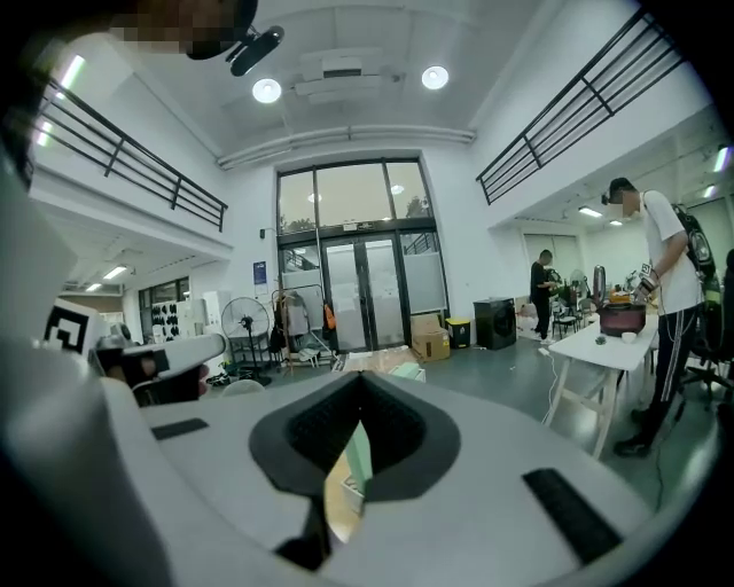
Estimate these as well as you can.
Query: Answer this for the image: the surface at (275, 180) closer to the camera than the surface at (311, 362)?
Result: No
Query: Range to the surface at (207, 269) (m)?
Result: 3.0
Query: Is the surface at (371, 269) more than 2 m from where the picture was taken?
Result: Yes
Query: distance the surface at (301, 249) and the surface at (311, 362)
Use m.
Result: 2.2
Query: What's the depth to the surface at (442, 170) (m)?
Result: 3.2
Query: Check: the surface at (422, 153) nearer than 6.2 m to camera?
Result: Yes
